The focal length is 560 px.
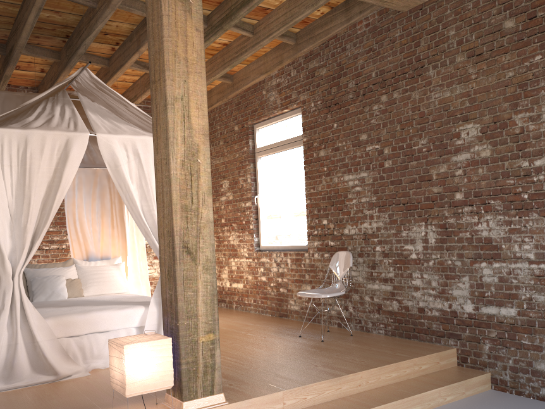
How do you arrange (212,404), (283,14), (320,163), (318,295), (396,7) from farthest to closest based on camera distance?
1. (320,163)
2. (283,14)
3. (318,295)
4. (396,7)
5. (212,404)

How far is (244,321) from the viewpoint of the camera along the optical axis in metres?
7.25

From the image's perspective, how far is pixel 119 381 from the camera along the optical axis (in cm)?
346

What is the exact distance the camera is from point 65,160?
4.91 meters

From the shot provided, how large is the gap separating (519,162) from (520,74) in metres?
0.69

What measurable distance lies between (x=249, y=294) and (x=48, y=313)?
3.35 metres

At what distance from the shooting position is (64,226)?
8.26 metres

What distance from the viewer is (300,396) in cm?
397

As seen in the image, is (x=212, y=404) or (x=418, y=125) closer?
(x=212, y=404)

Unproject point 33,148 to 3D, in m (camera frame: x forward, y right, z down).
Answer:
(4.78, -1.99, -0.46)

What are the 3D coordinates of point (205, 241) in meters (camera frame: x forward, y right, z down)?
(3.71, -0.44, 0.25)

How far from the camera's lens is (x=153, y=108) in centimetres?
385

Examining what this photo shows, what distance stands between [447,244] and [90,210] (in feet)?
14.8

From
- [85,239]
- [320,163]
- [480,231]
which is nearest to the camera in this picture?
[480,231]

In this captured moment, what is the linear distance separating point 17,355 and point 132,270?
8.21 feet

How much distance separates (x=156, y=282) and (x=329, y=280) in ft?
11.6

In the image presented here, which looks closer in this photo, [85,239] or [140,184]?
[140,184]

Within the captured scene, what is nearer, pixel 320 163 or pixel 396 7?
pixel 396 7

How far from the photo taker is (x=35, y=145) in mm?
4799

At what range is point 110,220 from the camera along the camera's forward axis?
738 centimetres

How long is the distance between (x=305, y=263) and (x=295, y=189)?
0.98 metres

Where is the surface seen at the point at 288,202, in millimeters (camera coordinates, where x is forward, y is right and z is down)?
(7345, 214, -18)

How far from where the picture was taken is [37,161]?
189 inches
